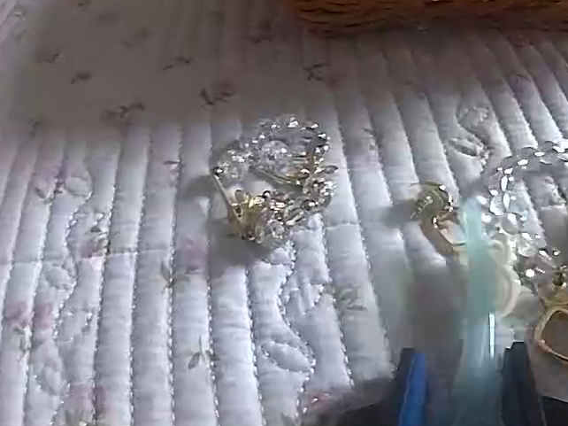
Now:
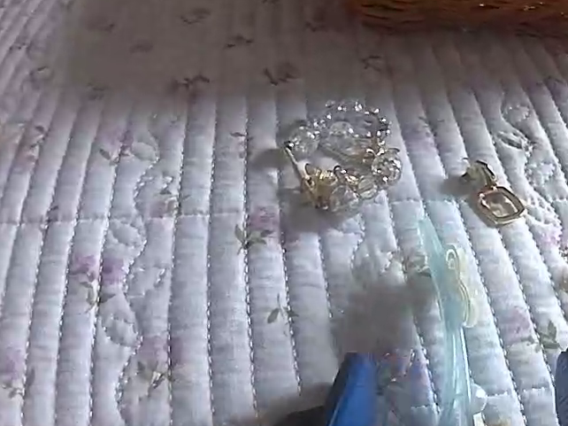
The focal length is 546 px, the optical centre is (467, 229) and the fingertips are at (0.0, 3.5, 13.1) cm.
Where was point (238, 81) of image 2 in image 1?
[174, 105]
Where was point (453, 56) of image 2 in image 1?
[404, 57]
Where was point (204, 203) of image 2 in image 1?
[133, 239]
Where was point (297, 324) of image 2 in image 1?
[219, 369]
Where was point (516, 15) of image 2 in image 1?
[473, 7]
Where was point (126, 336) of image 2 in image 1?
[54, 385]
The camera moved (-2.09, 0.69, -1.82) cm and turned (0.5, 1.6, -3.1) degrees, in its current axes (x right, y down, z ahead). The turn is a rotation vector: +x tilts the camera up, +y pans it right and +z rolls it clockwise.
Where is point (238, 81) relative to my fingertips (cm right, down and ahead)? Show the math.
Match in image 1: (174, 105)
Lens distortion: too large to triangulate
Depth ≈ 18.6 cm
Right of the camera ≈ -8.6 cm
Down from the camera ≈ -5.5 cm
Offset = (right, down, depth) − fingertips = (-8.6, -5.5, 18.6) − (0.0, 3.5, 13.1) = (-8.6, -9.0, 5.5) cm
If I closed now, would that point be between the fingertips? no
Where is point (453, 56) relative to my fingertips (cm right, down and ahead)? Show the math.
Match in image 1: (404, 57)
Lens distortion: small
With the camera's turn undone = (404, 57) rotated by (-0.5, -1.6, 3.1) degrees = (398, 58)
Parallax in x = 398 − 453 = -55 px
Pixels from centre = 398 − 467 = -69 px
Depth = (focal length × move right − pixels from centre × move ahead) ÷ parallax = (546 × (-2.09) − (-69) × (-1.82)) ÷ (-55) = (-1141.14 − 125.58) ÷ (-55) = -1266.72 ÷ (-55) = 23.0 cm
Right of the camera ≈ -0.6 cm
Down from the camera ≈ -7.6 cm
Offset = (right, down, depth) − fingertips = (-0.6, -7.6, 23.0) − (0.0, 3.5, 13.1) = (-0.6, -11.1, 9.9) cm
If I closed now, would that point be between the fingertips? no
